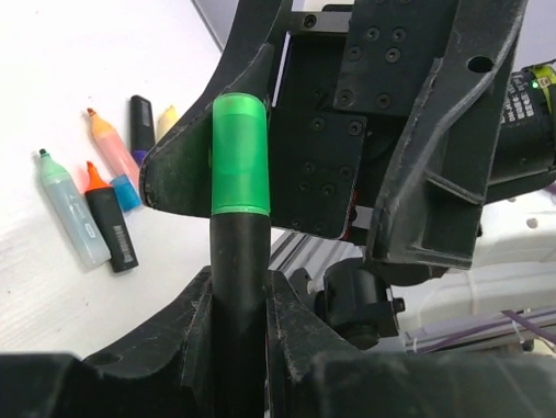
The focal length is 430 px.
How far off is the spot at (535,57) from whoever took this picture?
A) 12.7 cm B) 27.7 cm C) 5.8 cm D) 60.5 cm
D)

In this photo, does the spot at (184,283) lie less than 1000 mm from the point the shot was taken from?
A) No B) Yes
B)

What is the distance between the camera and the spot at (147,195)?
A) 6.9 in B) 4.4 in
B)

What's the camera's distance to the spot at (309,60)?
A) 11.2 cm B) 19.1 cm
B)

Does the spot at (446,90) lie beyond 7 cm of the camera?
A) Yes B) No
A)

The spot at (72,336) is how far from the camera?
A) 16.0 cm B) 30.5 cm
B)

